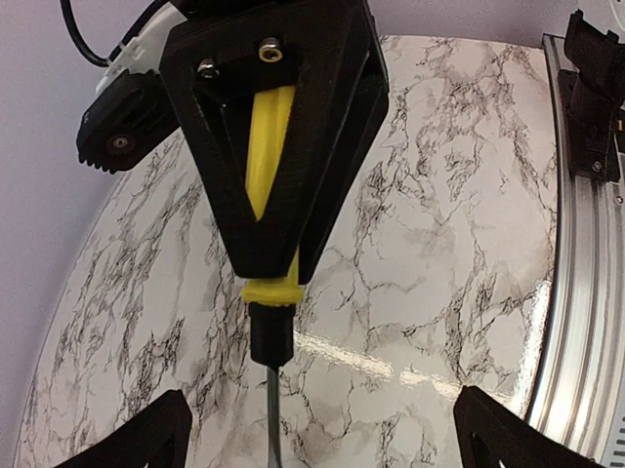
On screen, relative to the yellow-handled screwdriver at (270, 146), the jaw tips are lower.
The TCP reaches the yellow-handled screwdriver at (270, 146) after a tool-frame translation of 1 cm left, 7 cm up and 3 cm forward.
